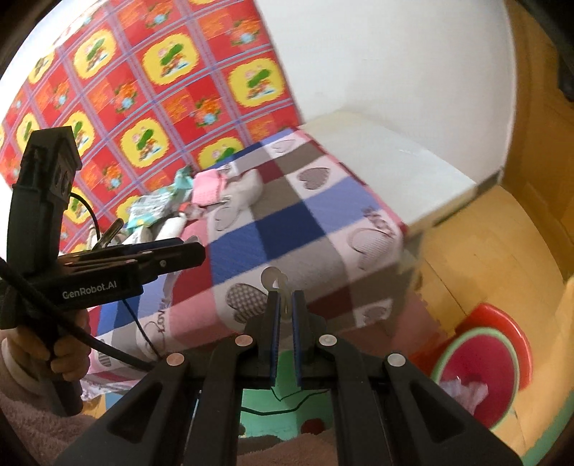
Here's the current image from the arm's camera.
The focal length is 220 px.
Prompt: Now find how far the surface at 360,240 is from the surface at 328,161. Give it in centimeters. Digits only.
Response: 16

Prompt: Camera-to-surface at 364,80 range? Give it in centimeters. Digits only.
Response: 43

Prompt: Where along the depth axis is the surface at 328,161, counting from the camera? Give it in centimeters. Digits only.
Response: 32

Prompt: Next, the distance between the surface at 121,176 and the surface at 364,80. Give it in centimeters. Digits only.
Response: 65

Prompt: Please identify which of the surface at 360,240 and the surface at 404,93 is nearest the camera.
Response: surface at 360,240

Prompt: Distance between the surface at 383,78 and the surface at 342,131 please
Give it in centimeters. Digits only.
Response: 27

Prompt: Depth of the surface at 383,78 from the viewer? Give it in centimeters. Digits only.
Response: 43

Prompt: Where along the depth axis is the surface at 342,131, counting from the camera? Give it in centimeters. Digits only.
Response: 38

